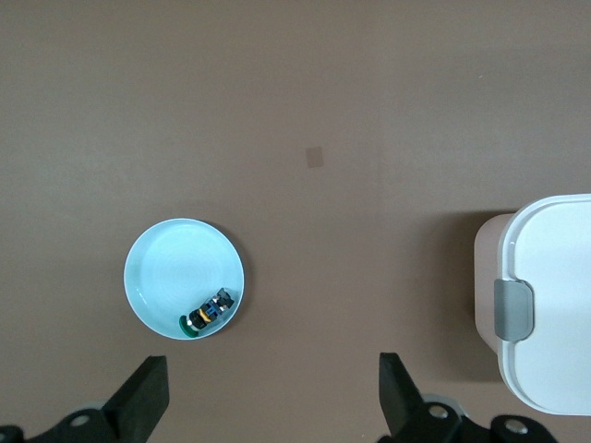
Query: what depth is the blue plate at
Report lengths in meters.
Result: 0.550 metres
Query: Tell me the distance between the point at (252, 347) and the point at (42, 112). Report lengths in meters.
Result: 0.495 metres
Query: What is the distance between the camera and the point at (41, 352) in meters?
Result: 0.577 metres
